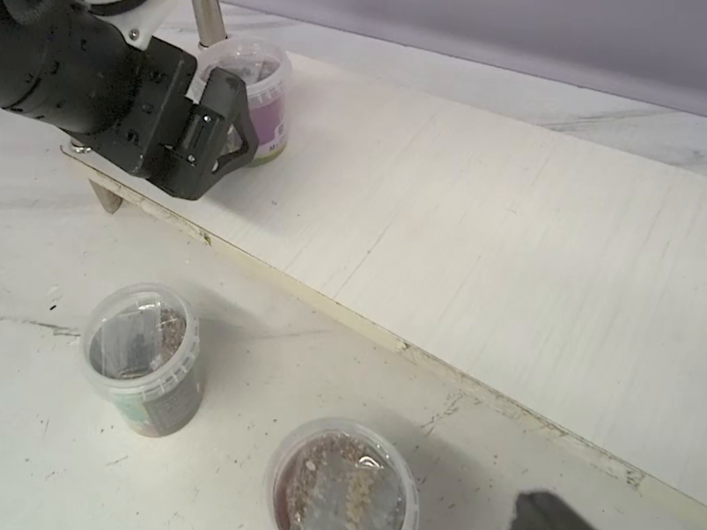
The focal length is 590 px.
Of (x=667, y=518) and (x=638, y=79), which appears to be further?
(x=638, y=79)

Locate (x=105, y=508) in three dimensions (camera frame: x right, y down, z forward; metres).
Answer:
(-0.144, 0.129, 0.336)

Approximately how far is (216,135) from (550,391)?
0.658ft

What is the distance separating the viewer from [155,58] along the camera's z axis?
11.13 inches

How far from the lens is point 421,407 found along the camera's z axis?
381 mm

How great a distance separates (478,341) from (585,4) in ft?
1.237

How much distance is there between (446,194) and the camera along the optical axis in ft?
1.309

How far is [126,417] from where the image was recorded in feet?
1.120

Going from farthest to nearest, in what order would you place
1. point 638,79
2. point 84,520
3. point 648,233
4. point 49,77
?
point 638,79 > point 648,233 > point 84,520 > point 49,77

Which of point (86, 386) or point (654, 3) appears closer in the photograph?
point (86, 386)

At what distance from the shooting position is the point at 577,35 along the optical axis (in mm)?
586

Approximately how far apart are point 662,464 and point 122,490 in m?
0.272

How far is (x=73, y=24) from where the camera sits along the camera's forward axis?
0.243 metres

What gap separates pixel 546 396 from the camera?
0.312 m

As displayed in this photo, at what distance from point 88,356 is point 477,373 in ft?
0.681

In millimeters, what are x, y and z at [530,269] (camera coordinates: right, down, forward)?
(95, 0, 360)

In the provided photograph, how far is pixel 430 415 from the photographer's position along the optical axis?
14.83 inches

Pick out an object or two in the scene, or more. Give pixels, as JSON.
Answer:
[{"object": "purple-labelled seed container", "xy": [257, 86]}]
